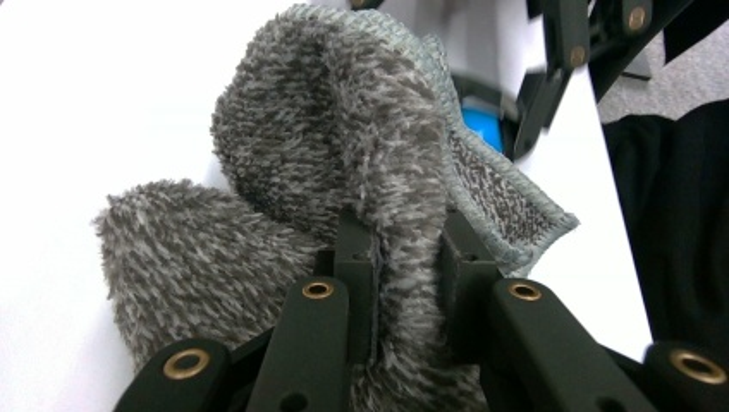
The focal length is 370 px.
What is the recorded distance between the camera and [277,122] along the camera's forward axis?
0.101 metres

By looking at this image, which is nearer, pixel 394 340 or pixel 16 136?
pixel 394 340

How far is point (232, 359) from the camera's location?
6.2 cm

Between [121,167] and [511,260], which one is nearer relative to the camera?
[511,260]

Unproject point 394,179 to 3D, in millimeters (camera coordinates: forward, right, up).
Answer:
(81, 6, 6)

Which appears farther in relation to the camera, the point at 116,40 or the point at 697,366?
the point at 116,40

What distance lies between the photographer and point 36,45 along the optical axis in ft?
0.545

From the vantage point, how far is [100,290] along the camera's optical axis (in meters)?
0.132

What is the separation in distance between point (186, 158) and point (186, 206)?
0.064 metres

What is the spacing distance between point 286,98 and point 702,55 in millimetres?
1686

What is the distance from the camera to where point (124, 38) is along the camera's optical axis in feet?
0.572

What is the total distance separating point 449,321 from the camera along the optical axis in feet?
0.253

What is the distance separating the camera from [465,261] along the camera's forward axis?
0.236 feet

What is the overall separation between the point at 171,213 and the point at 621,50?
0.446 metres

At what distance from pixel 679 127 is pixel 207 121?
1.189ft

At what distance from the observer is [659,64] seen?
46.88 inches

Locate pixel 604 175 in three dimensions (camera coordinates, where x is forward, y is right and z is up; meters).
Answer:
(0.184, 0.119, 0.015)
